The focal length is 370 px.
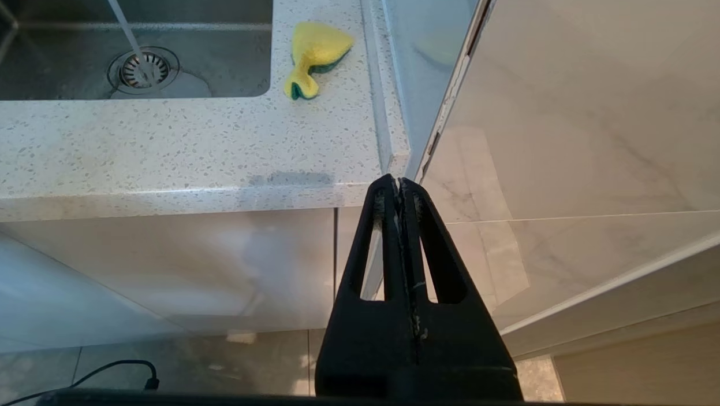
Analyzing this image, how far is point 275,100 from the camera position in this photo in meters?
0.336

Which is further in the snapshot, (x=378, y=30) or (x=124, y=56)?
(x=124, y=56)

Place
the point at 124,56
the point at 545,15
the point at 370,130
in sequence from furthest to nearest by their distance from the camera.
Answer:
1. the point at 124,56
2. the point at 370,130
3. the point at 545,15

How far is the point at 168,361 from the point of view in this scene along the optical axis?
36.58 inches

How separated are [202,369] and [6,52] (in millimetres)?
782

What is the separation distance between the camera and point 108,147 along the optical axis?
0.971 ft

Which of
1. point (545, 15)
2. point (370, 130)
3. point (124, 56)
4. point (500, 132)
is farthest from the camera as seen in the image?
point (124, 56)

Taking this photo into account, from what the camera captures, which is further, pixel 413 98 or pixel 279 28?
pixel 279 28

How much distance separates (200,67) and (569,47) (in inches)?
24.84

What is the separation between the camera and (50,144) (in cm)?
29.5

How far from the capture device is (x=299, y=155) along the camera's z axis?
306 millimetres

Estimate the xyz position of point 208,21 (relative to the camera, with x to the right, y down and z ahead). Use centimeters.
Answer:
(-28.9, -34.8, 70.5)

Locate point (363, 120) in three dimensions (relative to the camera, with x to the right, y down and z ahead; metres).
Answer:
(0.003, -0.073, 0.328)

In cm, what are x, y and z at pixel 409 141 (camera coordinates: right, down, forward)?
(3.9, -4.8, 28.7)

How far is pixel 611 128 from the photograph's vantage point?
231 millimetres

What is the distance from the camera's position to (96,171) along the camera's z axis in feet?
0.932

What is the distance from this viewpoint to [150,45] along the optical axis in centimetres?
66.8

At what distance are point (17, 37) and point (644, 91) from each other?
92.0 centimetres

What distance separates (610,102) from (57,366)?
1.238 m

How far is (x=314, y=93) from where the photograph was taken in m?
0.338

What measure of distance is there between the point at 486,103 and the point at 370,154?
11.9 cm

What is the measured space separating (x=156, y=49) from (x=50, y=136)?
446 millimetres

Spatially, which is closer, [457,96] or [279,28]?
[457,96]
